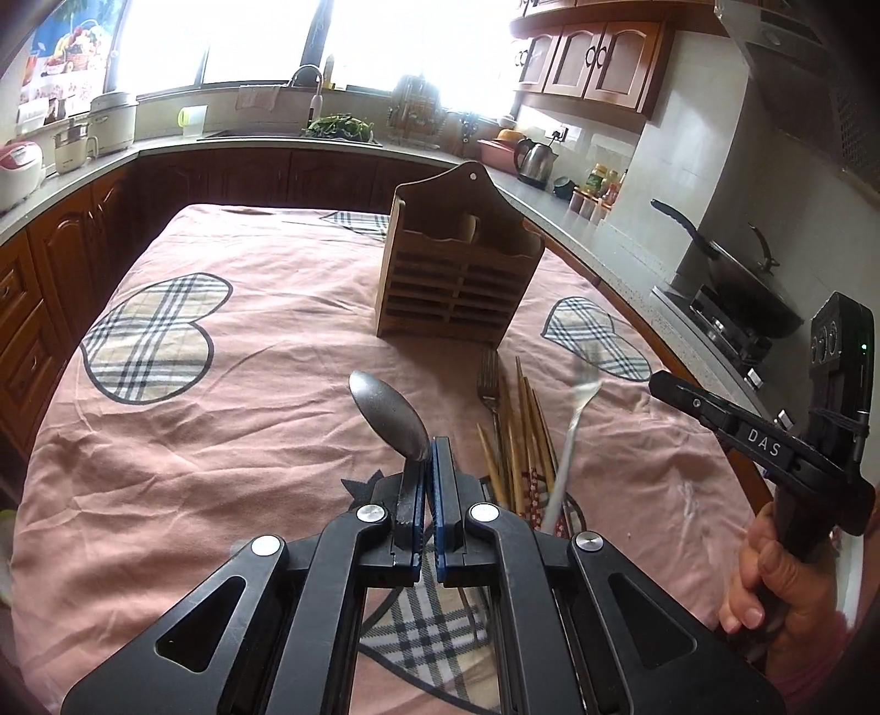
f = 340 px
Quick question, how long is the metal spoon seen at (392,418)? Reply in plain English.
In the real world, the longest dimension of the metal spoon seen at (392,418) is about 3.7 centimeters.
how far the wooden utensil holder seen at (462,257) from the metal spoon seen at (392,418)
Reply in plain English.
The metal spoon seen at (392,418) lies at a distance from the wooden utensil holder seen at (462,257) of about 23.9 centimeters.
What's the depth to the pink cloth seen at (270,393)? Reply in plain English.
From the viewpoint of this photo, the pink cloth seen at (270,393) is 25.2 centimeters away.
